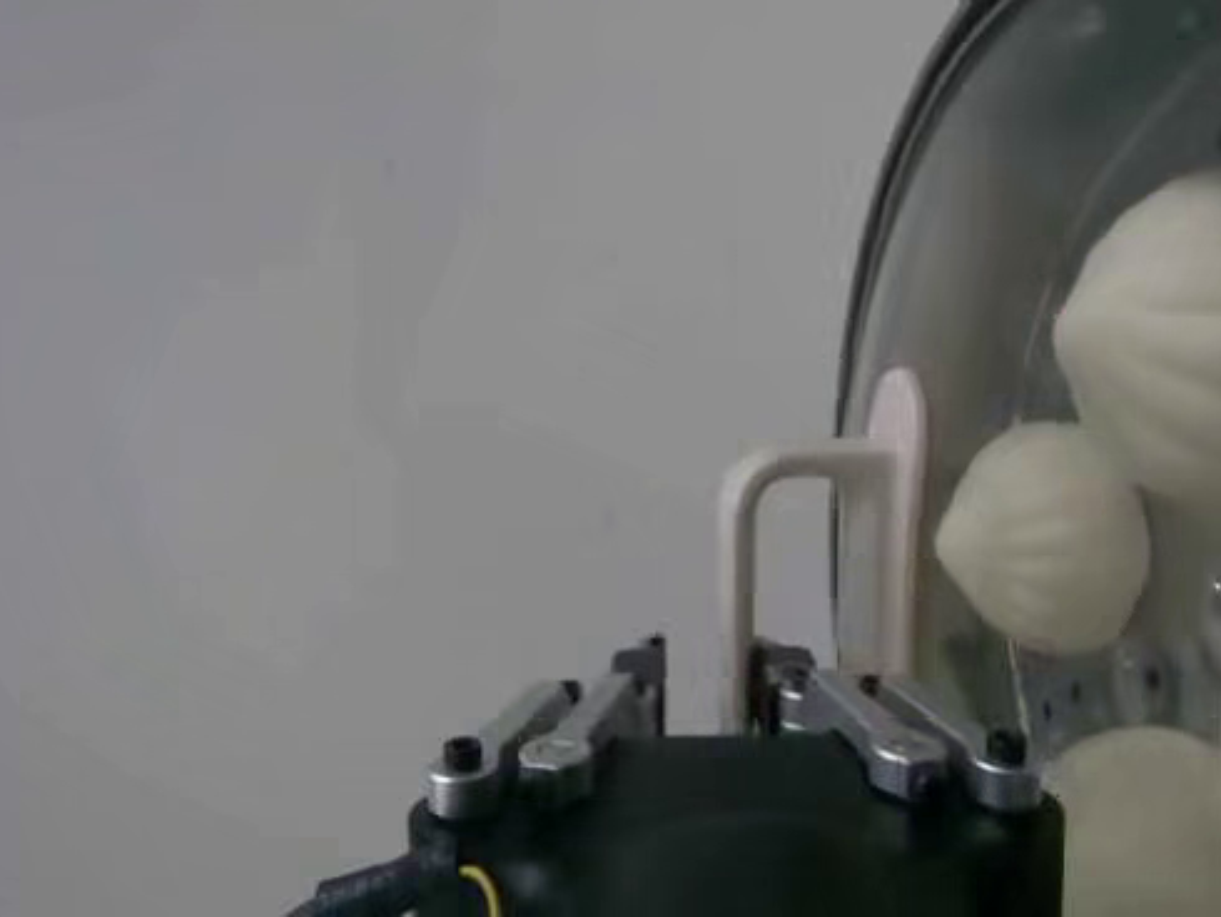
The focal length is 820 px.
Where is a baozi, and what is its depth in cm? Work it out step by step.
Position in the image: (1042, 539)
Edge pixels: (976, 454), (1120, 629)
Apparent span = √((1120 - 976)² + (629 - 454)²) = 227 px
Physical span ≈ 7.0 cm
Distance = focal length · physical span / apparent span = 820 · 7.0 / 227 = 25.3 cm
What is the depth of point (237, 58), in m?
0.49
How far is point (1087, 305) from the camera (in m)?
0.20
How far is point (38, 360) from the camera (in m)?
0.50
